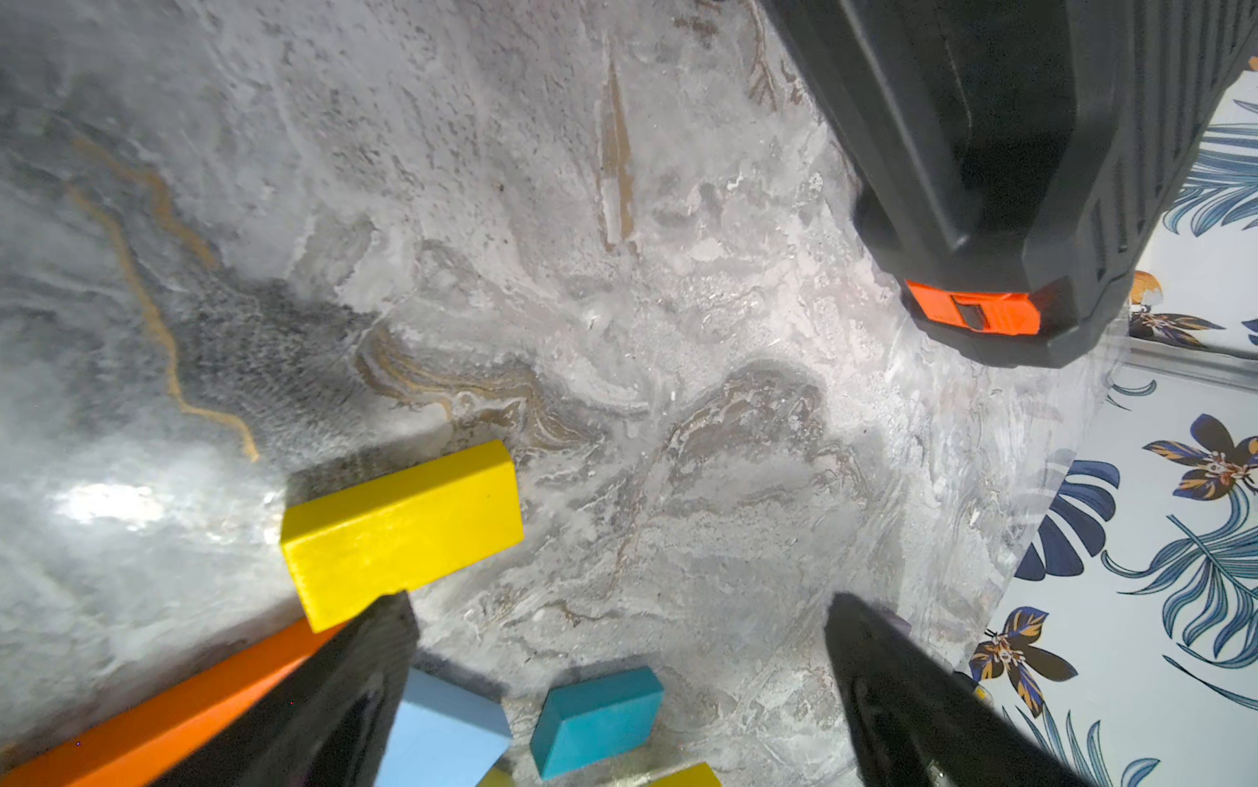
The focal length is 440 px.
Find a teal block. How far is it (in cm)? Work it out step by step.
Pixel: (596, 719)
Edge pixels: (530, 741), (663, 694)
Size in pixels = sqrt((663 - 530)^2 + (741 - 694)^2) = 141 px
Real size ≈ 6.4 cm
Depth = focal length * real size / size in pixels = 440 * 6.4 / 141 = 20.0 cm
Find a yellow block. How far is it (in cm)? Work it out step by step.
Pixel: (369, 542)
Edge pixels: (386, 476), (425, 583)
Size in pixels = sqrt((425 - 386)^2 + (583 - 476)^2) = 114 px
Real size ≈ 3.3 cm
Depth = focal length * real size / size in pixels = 440 * 3.3 / 114 = 12.7 cm
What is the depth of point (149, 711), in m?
0.110
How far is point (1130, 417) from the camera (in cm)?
64.3
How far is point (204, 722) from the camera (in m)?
0.110
